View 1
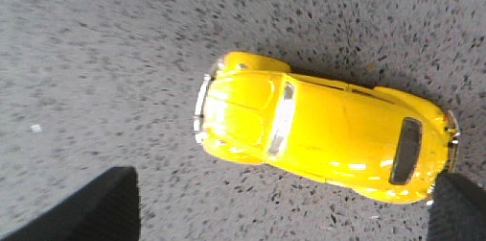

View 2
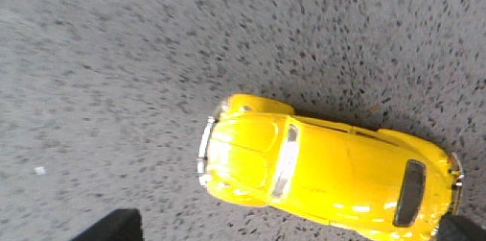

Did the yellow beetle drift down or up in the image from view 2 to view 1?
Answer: up
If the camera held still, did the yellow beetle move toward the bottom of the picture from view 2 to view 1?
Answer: no
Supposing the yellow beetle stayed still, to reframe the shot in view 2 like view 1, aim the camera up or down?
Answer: down
